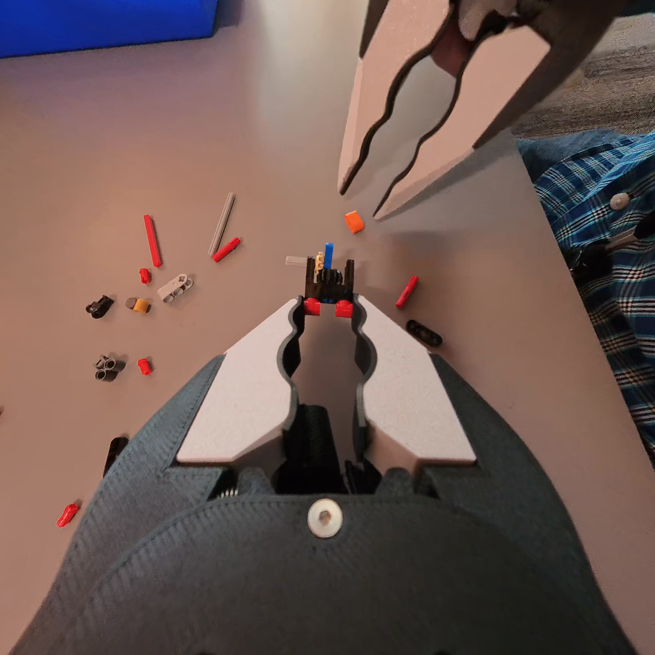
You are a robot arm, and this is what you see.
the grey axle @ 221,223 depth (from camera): 0.20 metres
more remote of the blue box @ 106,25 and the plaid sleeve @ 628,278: the blue box
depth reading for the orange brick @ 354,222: 0.19 metres
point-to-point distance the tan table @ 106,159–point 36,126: 0.10 metres
